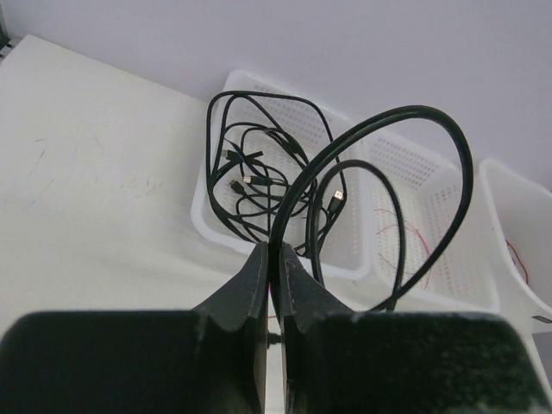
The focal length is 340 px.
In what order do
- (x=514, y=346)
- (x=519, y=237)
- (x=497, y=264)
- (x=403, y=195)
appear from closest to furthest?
(x=514, y=346) → (x=497, y=264) → (x=403, y=195) → (x=519, y=237)

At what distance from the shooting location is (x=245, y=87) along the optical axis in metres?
0.60

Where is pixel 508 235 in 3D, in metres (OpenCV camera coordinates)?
(0.622, 0.053, 0.854)

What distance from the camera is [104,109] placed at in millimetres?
572

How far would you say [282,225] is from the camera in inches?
5.28

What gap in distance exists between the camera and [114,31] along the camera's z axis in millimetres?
565

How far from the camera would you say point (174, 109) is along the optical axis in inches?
24.89

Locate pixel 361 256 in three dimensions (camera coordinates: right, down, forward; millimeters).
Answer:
(136, 61, 492)

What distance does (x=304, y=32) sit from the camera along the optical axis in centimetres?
53.9

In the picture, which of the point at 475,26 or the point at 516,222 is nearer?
the point at 475,26

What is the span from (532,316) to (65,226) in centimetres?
78.0

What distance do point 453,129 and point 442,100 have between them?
560 mm

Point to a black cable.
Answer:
(414,109)

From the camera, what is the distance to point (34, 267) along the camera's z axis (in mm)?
418

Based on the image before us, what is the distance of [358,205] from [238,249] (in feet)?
0.77

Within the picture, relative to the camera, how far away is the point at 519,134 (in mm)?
671

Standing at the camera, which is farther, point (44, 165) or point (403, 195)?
point (403, 195)

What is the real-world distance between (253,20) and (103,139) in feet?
1.00
